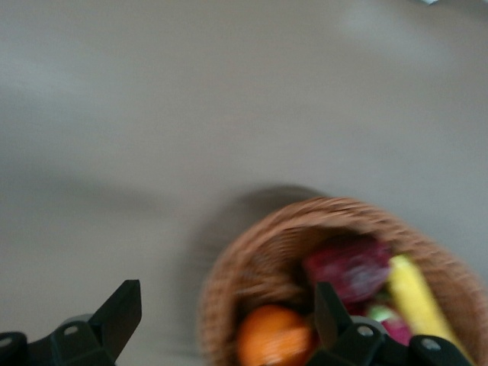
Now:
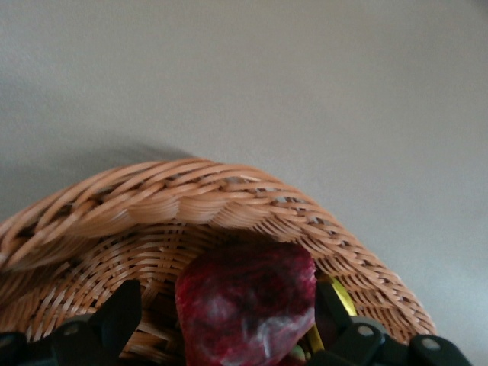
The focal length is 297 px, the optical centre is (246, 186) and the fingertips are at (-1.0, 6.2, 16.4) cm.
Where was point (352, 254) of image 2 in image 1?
[410, 237]
